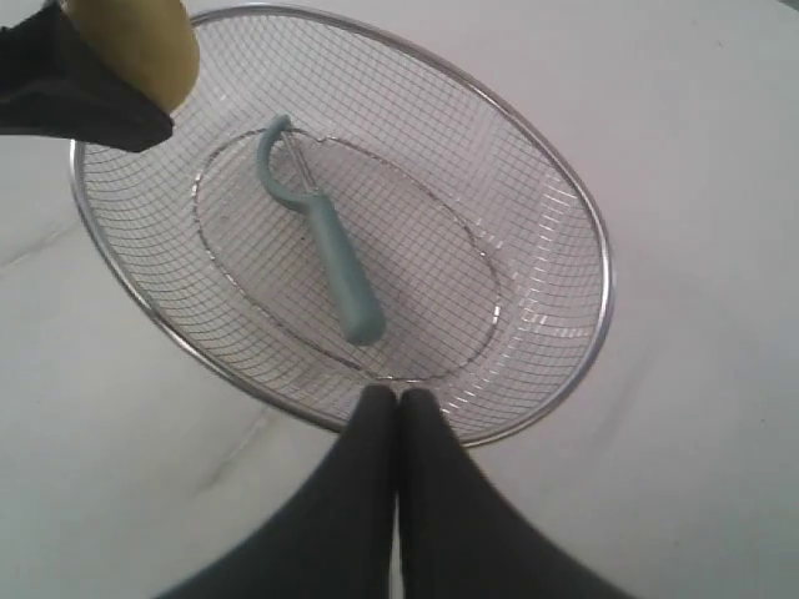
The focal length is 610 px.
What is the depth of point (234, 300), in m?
0.358
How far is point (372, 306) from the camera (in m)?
0.360
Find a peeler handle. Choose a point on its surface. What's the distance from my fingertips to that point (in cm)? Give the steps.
Where the fingertips would meet: pixel (395, 437), depth ≈ 12.0 cm
Peeler handle: pixel (362, 318), depth ≈ 35.6 cm
Forward = object depth - fingertip depth = 35.6 - 12.0 = 23.6 cm
Right of the fingertips ≈ -2.0 cm
Down from the fingertips ≈ -0.6 cm
Straight-line distance = sqrt(forward^2 + right^2 + down^2) = sqrt(23.6^2 + (-2.0)^2 + (-0.6)^2) = 23.7 cm
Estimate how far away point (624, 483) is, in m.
0.332
